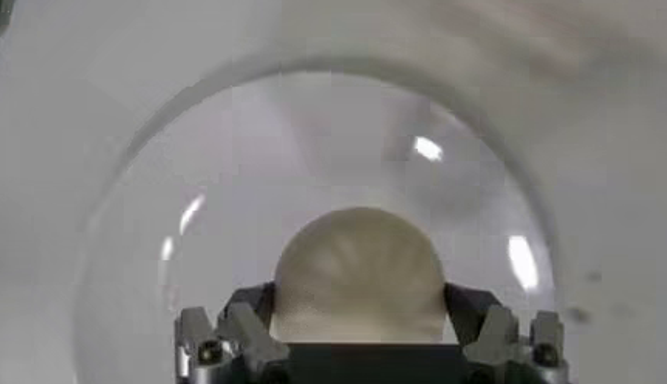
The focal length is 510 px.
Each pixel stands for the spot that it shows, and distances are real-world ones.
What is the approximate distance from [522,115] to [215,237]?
23.2cm

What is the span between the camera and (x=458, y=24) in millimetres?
354

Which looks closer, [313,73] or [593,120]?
[313,73]

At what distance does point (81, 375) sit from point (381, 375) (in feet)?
0.851

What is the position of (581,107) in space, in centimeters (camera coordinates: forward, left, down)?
(36.5, -18.1, -6.2)

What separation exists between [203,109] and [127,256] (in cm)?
10.9

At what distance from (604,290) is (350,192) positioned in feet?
0.669

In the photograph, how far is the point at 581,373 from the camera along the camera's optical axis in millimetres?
376

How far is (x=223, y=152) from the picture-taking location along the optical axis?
0.331m

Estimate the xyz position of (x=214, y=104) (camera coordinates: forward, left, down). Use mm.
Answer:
(319, 75, -55)

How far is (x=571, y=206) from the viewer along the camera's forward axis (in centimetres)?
36.9

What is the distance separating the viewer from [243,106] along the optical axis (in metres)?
0.323

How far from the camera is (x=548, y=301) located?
0.352 metres

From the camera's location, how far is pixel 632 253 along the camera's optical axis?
1.228 feet

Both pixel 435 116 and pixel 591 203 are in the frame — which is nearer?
pixel 435 116

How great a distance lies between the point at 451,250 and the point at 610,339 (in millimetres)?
143

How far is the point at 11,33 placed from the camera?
33.3cm

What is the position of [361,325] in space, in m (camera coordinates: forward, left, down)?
(0.210, -0.011, 0.055)

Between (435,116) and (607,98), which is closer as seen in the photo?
(435,116)

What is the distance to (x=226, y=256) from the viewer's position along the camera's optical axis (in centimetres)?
34.6

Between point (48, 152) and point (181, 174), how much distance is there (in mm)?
94
